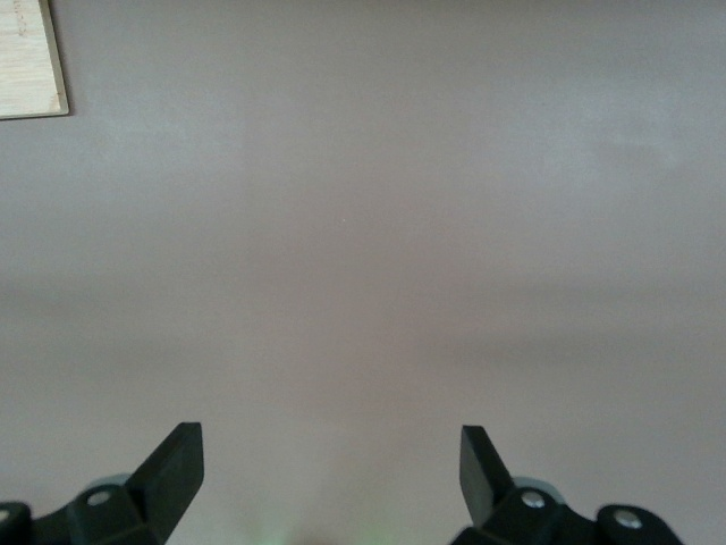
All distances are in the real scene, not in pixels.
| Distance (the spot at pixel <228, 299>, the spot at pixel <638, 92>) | 610 mm |
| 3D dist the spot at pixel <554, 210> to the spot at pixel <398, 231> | 213 mm |
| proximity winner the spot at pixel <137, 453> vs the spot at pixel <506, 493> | the spot at pixel <506, 493> |
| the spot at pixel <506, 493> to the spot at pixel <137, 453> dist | 696 mm |
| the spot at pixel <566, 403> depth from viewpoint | 651 mm |
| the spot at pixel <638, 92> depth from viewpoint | 565 mm |
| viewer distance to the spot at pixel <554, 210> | 594 mm |
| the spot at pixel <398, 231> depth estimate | 595 mm |
